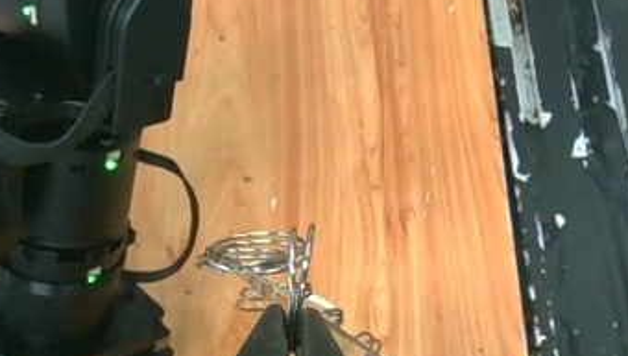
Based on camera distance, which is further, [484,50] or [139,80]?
[484,50]

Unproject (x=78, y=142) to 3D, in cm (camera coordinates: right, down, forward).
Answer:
(-8.4, -1.2, 28.4)

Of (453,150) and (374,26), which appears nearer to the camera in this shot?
(453,150)

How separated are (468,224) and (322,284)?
8.9 cm

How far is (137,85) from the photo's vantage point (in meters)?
0.283

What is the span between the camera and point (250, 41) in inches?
21.51

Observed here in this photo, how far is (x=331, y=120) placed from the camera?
1.638ft

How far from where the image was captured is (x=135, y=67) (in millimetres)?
278

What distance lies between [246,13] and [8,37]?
27.7 cm

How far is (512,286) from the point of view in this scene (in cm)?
42.1

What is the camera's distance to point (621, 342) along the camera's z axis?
1.287 ft

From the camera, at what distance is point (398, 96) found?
19.34 inches

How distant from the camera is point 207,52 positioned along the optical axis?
554 millimetres

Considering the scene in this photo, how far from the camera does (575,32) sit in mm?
472

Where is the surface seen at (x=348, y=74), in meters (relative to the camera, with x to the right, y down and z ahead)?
(0.021, -0.065, 0.510)

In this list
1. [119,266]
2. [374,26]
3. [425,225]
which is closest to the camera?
[119,266]

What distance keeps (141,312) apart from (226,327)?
0.093 metres

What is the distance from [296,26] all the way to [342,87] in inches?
2.44

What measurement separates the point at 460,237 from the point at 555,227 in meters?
0.050

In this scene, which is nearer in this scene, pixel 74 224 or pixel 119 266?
pixel 74 224

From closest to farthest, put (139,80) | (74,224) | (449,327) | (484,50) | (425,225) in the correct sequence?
(139,80), (74,224), (449,327), (425,225), (484,50)

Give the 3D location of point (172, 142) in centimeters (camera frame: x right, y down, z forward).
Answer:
(-9.4, -2.3, 53.0)

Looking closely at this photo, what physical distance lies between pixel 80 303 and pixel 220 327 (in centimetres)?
14.1
